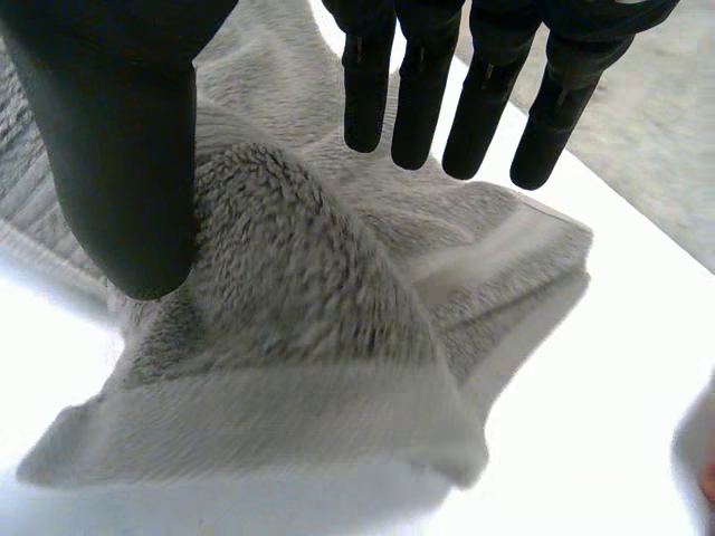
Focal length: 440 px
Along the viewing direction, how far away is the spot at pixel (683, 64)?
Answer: About 18.9 inches.
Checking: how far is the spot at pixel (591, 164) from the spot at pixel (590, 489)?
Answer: About 18.7 inches.
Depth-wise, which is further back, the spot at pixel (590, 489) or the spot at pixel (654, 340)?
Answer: The spot at pixel (654, 340).
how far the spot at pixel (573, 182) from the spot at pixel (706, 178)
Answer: About 6.4 inches.
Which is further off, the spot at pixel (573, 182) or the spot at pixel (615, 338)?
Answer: The spot at pixel (573, 182).
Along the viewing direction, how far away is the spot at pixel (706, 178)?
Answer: About 19.6 inches.
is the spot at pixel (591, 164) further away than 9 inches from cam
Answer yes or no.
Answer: Yes.
